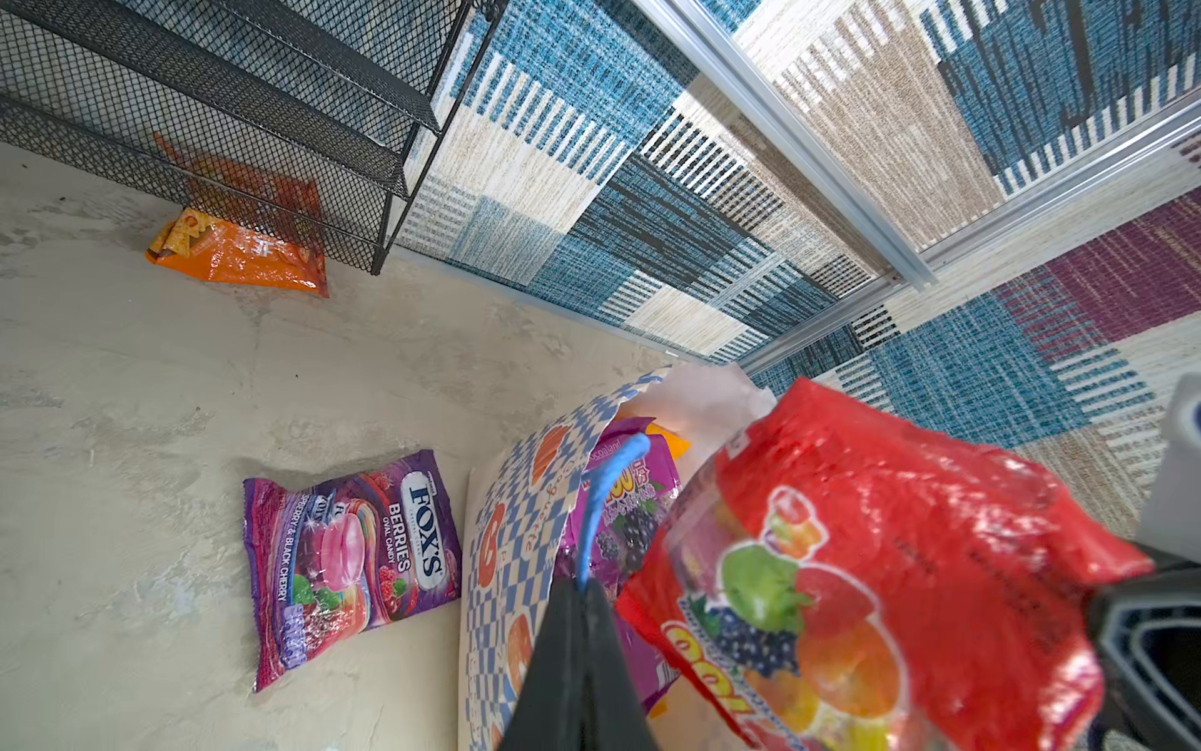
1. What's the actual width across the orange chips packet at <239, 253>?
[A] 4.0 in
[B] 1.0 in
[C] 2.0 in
C
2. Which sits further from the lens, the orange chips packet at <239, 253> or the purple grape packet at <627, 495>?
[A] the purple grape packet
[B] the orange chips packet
B
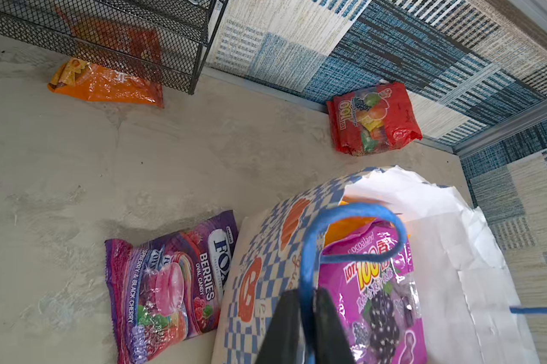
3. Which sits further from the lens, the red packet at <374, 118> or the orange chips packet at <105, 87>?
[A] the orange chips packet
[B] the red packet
B
